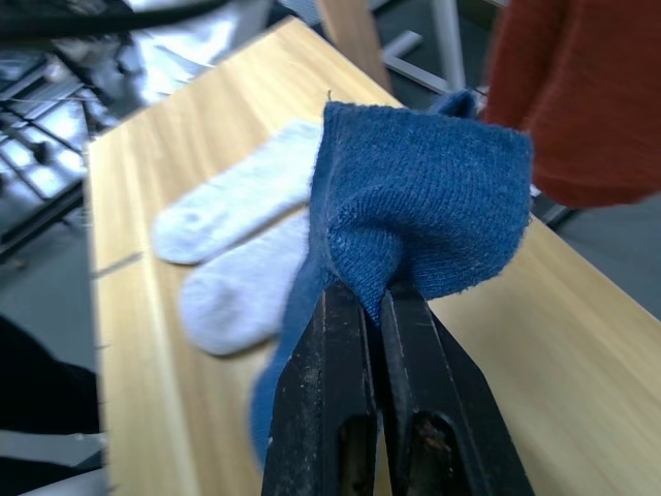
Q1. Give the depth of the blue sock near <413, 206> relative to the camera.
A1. 0.085m

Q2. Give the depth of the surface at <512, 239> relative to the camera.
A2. 0.090m

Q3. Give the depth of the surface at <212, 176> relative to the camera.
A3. 0.362m

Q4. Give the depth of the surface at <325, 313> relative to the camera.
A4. 0.076m

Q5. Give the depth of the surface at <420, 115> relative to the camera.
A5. 0.097m

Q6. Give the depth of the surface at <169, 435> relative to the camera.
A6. 0.243m

